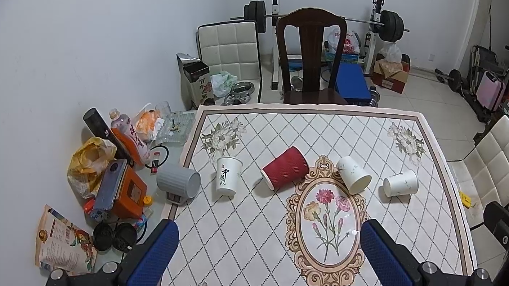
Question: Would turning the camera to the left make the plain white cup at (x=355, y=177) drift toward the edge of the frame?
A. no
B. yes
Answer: B. yes

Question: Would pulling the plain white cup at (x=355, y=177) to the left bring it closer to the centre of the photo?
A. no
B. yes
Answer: B. yes

